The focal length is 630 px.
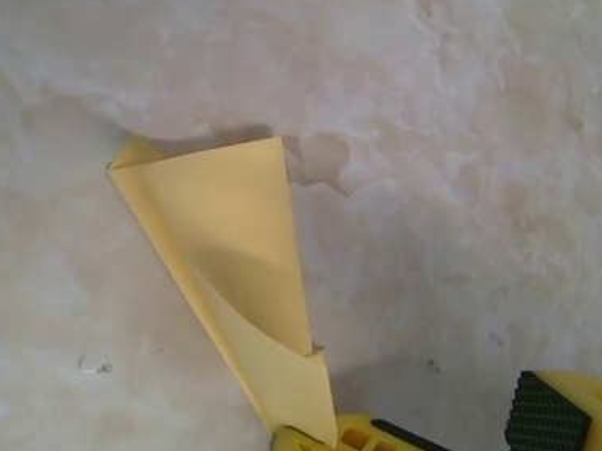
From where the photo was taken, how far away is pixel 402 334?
1.071ft

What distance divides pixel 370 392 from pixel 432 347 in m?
0.047

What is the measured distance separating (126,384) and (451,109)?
0.718ft

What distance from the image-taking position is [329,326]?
296mm

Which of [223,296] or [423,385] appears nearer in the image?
[223,296]

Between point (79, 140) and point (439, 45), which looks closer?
point (79, 140)

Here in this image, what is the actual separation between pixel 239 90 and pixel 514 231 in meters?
0.201

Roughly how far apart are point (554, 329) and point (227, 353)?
23.8 cm

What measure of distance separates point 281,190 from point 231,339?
65 mm

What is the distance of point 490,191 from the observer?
1.203 feet

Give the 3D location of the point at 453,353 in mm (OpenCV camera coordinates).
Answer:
(80, 67, 351)

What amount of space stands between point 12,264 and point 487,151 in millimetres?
262

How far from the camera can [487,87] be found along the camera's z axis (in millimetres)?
363

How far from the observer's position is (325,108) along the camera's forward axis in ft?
0.948

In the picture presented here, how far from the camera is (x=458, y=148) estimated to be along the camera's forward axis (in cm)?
34.8

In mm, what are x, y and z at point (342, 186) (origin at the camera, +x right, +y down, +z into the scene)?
(19, -18, 297)

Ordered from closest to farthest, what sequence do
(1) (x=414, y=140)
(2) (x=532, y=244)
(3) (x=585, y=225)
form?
(1) (x=414, y=140) < (2) (x=532, y=244) < (3) (x=585, y=225)

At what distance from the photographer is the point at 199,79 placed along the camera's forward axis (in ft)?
0.811

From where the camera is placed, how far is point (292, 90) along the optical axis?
27.7 centimetres

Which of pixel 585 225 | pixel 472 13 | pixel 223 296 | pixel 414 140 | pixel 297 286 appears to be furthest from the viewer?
pixel 585 225

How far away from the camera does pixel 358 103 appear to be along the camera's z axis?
301mm

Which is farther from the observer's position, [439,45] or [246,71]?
[439,45]

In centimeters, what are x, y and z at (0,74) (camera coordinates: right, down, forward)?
(-10.1, -5.0, 19.9)
